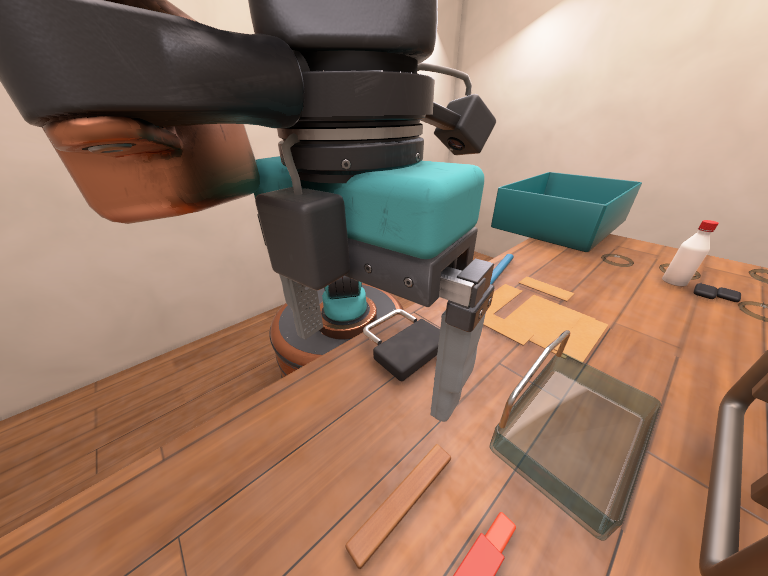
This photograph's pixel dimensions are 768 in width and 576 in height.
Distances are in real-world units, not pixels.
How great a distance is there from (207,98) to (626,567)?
19.53 inches

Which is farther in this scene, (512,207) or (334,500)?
(512,207)

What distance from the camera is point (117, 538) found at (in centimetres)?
31.5

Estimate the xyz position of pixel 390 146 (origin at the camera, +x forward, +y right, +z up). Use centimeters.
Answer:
(10.2, 0.2, 5.2)

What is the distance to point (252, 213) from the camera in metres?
1.693

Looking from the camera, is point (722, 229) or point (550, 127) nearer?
point (722, 229)

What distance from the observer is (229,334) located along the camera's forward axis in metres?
1.800

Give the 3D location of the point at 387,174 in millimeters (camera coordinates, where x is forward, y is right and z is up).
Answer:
(101, 1, 41)

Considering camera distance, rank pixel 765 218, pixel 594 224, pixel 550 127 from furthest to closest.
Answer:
pixel 550 127 → pixel 765 218 → pixel 594 224

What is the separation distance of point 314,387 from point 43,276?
61.61 inches

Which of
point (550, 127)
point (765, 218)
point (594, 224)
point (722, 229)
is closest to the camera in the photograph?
point (594, 224)

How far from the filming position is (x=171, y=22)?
0.201 feet

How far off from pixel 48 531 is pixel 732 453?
2.573 feet

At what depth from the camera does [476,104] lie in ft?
0.506

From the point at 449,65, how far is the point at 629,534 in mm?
2864

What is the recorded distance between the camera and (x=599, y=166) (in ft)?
6.109

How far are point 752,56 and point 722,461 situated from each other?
2106 millimetres

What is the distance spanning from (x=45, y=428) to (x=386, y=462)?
5.980ft

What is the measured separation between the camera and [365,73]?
0.086m

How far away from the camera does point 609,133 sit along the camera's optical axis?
176.7 centimetres

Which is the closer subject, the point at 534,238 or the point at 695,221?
the point at 534,238

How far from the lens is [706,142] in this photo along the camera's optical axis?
4.905ft

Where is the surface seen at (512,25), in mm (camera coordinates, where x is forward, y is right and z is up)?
(1939, 892, 1823)
